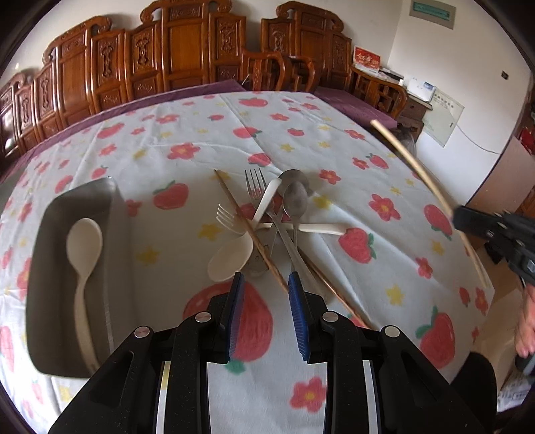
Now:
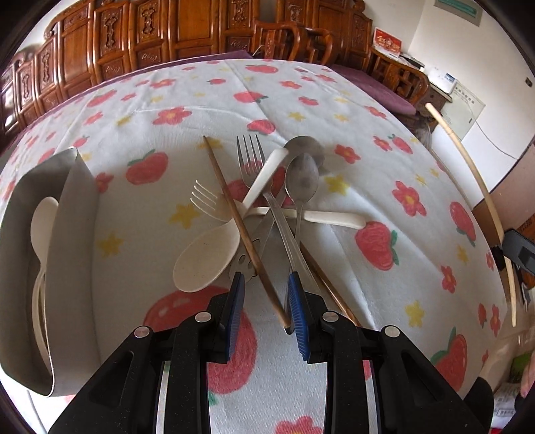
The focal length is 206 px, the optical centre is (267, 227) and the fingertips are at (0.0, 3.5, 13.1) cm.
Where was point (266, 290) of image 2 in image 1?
[277, 279]
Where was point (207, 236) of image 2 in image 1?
[229, 245]
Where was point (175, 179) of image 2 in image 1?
[196, 204]
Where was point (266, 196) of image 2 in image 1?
[270, 214]
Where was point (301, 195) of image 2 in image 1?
[295, 213]
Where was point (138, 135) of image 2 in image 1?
[157, 167]
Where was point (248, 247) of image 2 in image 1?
[260, 250]
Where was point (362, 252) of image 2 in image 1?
[345, 251]
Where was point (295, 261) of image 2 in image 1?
[295, 261]
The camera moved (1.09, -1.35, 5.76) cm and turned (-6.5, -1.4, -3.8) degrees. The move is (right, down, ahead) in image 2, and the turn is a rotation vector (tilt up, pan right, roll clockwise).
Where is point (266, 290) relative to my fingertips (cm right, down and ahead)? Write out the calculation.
Same point in image 1: (277, 279)
Lens distortion: small
Corrected for the turn = (277, 279) rotated by (6.5, 1.4, 3.8) degrees = (279, 255)
Disparity in y = 255 - 290 = -35 px
Pixels from centre = 255 - 227 = 28 px
Depth = (focal length * move down - pixels from centre * move ahead) / disparity = (206 * (-1.35) - 28 * 5.76) / (-35) = (-278.1 - 161.28) / (-35) = -439.38 / (-35) = 12.6 cm
Right of the camera: about 0.0 cm
Down from the camera: about 4.0 cm
From the fingertips = (right, down, depth) - fingertips = (0.0, 4.0, 12.6) - (0.0, 3.5, 13.1) = (0.0, 0.5, -0.5) cm
Between the fingers? yes
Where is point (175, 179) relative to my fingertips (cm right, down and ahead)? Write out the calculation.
Same point in image 1: (196, 204)
Lens distortion: too large to triangulate
Depth: about 17.7 cm
Right of the camera: about -8.7 cm
Down from the camera: about -4.5 cm
From the fingertips = (right, down, depth) - fingertips = (-8.7, -4.5, 17.7) - (0.0, 3.5, 13.1) = (-8.7, -8.0, 4.6) cm
Between the fingers? no
